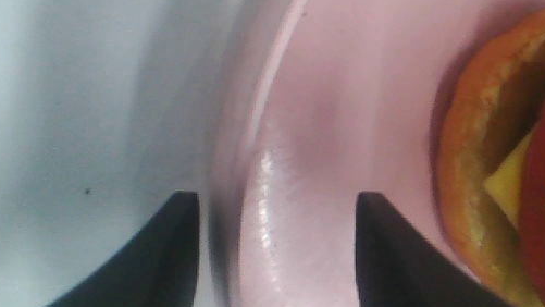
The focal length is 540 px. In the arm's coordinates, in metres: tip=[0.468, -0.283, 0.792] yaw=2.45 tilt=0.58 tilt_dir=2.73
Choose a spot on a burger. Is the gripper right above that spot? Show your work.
Burger: at (541, 186)
Where the gripper would land: (228, 193)
Gap right in the image ≈ 0.071 m
Gap up in the image ≈ 0.000 m
Image right, in the arm's axes = (cos(yaw), sin(yaw)) = (cos(2.45), sin(2.45)) = (-0.770, 0.638)
Image up, in the arm's axes = (-sin(yaw), cos(yaw)) = (-0.638, -0.770)
Move = gap right · image right + gap up · image up = 0.071 · (-0.770, 0.638) + 0.000 · (-0.638, -0.770) = (-0.055, 0.045) m
New position = tip + move = (0.468, -0.283) + (-0.055, 0.045) = (0.413, -0.238) m
Length of the move = √((-0.055)² + 0.045²) = 0.071 m
Lined up (within 0.02 m)? 0.071 ≥ 0.02, so no
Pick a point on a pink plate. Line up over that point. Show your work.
Pink plate: at (388, 12)
Where the gripper would land: (228, 193)
Gap right in the image ≈ 0.057 m
Gap up in the image ≈ 0.044 m
Image right, in the arm's axes = (cos(yaw), sin(yaw)) = (cos(2.45), sin(2.45)) = (-0.770, 0.638)
Image up, in the arm's axes = (-sin(yaw), cos(yaw)) = (-0.638, -0.770)
Move = gap right · image right + gap up · image up = 0.057 · (-0.770, 0.638) + 0.044 · (-0.638, -0.770) = (-0.072, 0.002) m
New position = tip + move = (0.468, -0.283) + (-0.072, 0.002) = (0.396, -0.281) m
Length of the move = √((-0.072)² + 0.002²) = 0.072 m
Lined up already (within 0.02 m)? 0.072 ≥ 0.02, so no
